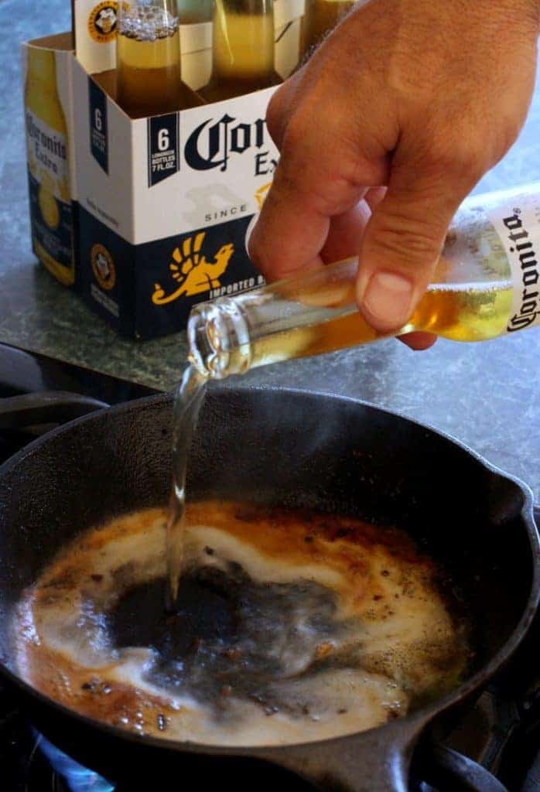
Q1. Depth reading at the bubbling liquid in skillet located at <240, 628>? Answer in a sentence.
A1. I'd say 663 millimetres.

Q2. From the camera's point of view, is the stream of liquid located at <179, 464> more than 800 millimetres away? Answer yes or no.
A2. no

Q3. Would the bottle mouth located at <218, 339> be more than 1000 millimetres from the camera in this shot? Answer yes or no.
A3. no

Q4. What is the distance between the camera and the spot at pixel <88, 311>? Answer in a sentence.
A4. The spot at pixel <88, 311> sits about 857 millimetres away.

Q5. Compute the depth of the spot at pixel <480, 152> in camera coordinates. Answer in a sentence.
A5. Its depth is about 588 millimetres.

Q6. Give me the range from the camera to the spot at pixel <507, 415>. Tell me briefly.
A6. About 788 millimetres from the camera.

